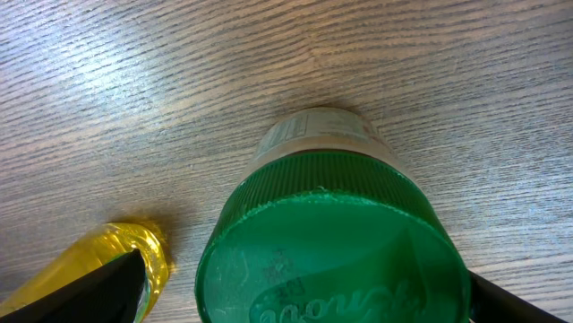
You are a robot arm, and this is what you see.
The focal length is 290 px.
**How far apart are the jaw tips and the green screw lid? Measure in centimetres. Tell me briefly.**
Looks like 4.0 cm.

